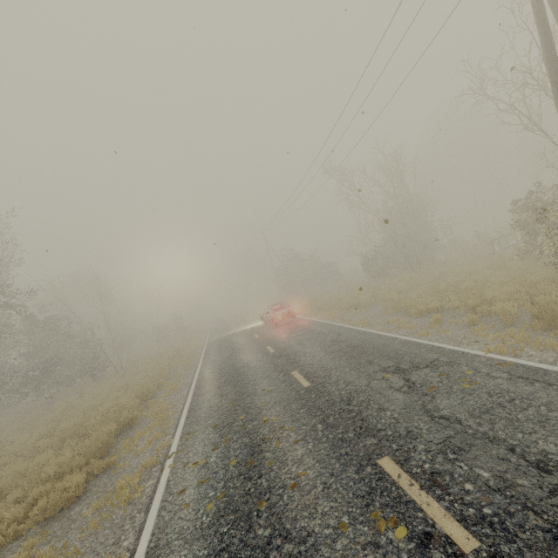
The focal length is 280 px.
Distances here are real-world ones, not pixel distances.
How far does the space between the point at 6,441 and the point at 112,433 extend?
29.3ft

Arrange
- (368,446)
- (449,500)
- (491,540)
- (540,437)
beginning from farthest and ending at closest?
(368,446) > (540,437) > (449,500) > (491,540)

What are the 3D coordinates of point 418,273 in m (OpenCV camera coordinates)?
(10.92, -0.44, 21.77)

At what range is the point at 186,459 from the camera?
6.03 metres

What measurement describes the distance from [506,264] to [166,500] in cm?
1711

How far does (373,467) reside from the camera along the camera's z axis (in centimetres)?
391

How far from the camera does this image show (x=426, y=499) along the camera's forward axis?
3.19 meters

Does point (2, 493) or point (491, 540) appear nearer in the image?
point (491, 540)

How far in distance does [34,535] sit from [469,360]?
9620 mm

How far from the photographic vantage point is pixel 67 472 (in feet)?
24.5

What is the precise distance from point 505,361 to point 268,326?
15.7 m

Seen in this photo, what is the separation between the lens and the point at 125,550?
4.30m

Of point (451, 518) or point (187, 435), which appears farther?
point (187, 435)

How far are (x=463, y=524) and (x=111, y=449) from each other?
9.39 m

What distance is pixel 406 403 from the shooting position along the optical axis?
204 inches

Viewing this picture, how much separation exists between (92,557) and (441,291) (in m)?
14.7

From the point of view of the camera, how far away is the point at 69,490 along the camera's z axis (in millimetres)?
6398

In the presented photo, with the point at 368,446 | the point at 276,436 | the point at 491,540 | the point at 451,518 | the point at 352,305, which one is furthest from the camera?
the point at 352,305

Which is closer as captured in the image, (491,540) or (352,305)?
(491,540)

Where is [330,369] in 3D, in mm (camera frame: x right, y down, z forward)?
(1480, 2618, 8094)

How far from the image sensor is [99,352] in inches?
915

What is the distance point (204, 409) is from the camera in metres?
8.55
